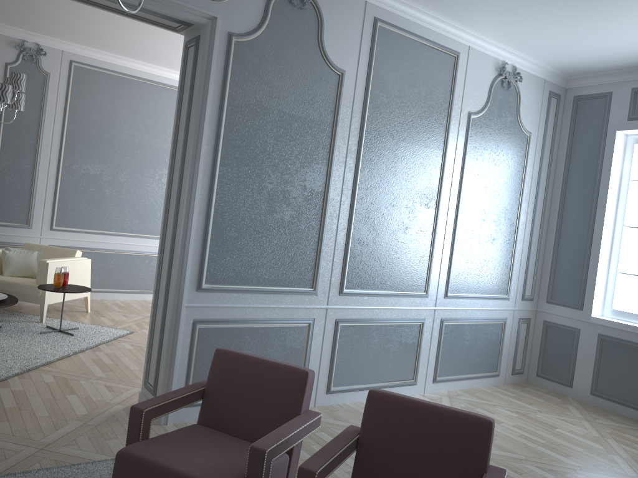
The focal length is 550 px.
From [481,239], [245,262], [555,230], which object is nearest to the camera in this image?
[245,262]

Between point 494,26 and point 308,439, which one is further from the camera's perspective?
point 494,26

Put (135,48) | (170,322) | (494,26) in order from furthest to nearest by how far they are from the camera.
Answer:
(135,48)
(494,26)
(170,322)

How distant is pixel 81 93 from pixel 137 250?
185cm

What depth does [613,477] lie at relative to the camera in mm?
3074

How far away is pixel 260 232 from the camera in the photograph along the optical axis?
10.7 feet

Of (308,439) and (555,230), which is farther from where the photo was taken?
(555,230)

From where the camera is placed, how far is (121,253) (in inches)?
252

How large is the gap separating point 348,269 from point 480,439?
6.30 feet

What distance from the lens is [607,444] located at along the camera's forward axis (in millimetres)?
3599

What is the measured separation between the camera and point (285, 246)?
3.37 metres

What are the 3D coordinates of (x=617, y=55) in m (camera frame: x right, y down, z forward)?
(2.27, -1.32, 4.19)

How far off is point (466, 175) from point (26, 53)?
180 inches

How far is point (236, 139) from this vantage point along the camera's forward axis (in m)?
3.12

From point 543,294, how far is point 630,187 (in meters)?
1.15

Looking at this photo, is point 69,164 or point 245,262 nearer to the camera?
point 245,262

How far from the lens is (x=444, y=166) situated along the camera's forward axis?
4100mm

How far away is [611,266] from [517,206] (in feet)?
3.04

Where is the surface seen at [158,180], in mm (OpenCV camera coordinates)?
(-1908, -586, 6571)

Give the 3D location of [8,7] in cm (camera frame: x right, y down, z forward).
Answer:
(-275, -197, 490)

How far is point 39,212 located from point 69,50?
1.75 meters

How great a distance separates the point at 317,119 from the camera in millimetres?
3425

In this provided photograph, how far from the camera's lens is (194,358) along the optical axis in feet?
10.1
